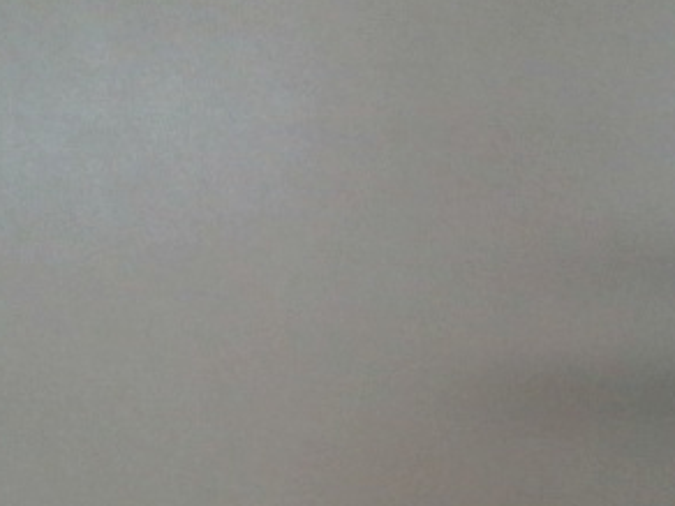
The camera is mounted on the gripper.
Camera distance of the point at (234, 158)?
Depth: 24 inches.

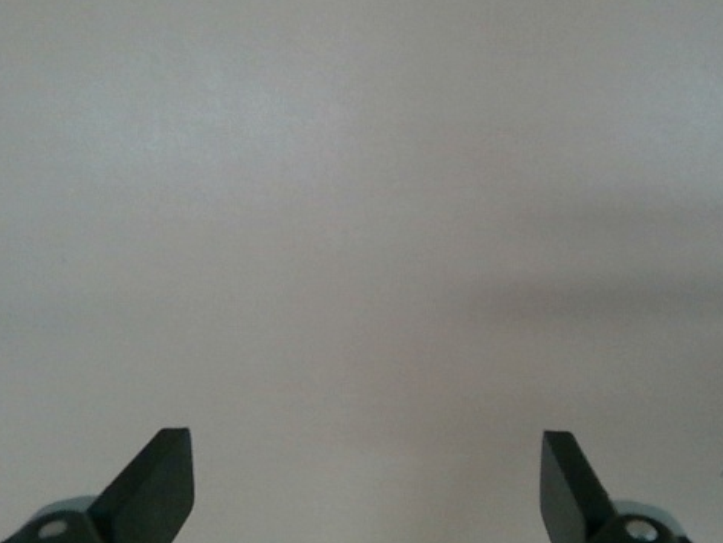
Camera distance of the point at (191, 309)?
Depth: 26 inches.

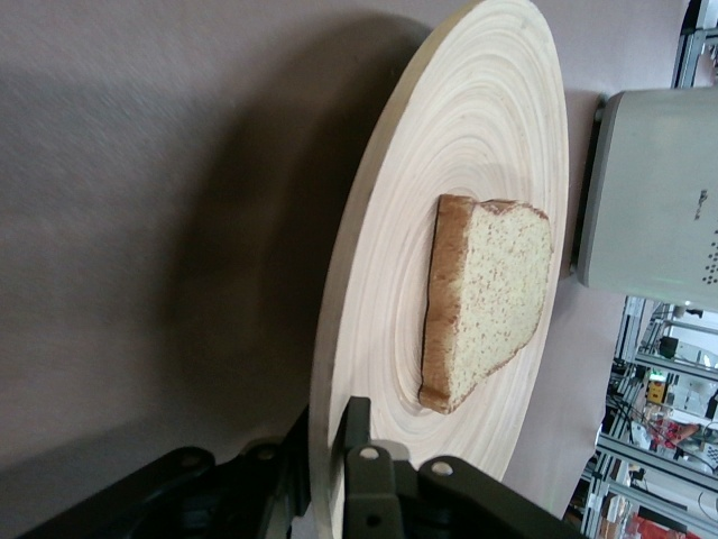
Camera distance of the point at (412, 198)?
Depth: 8 inches.

